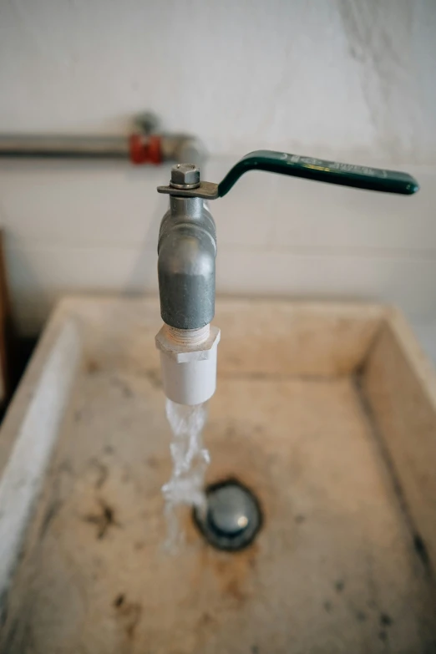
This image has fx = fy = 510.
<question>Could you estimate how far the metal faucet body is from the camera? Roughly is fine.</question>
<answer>The camera is 23 centimeters from the metal faucet body.</answer>
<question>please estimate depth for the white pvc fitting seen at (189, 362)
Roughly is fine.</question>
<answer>Looks like 28 centimeters.</answer>
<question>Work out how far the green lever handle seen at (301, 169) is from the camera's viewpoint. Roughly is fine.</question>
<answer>It's 24 centimeters away.</answer>
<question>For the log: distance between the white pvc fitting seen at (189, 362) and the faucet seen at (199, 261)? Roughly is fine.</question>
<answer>I'd say 6 centimeters.</answer>
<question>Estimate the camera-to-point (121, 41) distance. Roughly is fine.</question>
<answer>Its depth is about 36 centimeters.</answer>
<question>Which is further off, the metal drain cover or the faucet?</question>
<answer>I'd go with the metal drain cover.</answer>
